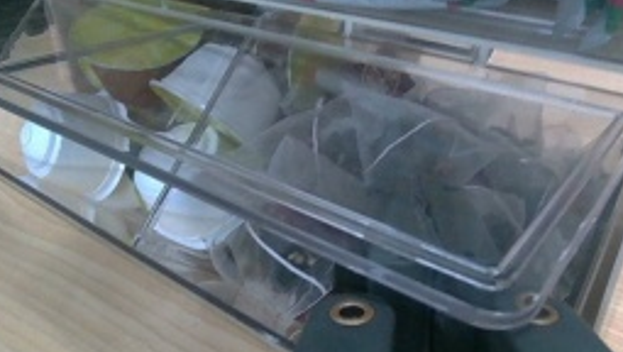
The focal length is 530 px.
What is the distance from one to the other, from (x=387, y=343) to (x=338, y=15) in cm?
10.6

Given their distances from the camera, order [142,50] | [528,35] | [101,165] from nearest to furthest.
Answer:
[528,35] < [142,50] < [101,165]

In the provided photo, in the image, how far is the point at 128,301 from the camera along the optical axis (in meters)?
0.262

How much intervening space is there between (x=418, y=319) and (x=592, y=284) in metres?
0.072

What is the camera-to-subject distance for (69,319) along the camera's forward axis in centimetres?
26.1

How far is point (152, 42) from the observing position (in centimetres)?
22.6

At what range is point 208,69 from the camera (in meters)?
0.213

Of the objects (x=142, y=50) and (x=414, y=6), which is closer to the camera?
(x=414, y=6)

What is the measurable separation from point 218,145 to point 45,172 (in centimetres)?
9.5

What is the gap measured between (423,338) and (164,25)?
0.188m

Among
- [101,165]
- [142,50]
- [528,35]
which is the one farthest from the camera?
[101,165]

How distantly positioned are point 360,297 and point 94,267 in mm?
241

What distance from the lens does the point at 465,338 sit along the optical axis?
0.076 m

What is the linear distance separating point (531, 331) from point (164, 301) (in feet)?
0.718

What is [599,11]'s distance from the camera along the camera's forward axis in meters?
0.107

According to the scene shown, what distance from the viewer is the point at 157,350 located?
237 millimetres

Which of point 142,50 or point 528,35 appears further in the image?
point 142,50

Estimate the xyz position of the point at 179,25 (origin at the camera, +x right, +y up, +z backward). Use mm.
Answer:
(-53, 61, -225)

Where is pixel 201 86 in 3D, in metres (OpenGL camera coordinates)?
(-0.041, 0.034, -0.210)

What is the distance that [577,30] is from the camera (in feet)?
0.372

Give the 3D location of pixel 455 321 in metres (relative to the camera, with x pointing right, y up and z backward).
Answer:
(0.021, -0.021, -0.076)

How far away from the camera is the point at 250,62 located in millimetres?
210
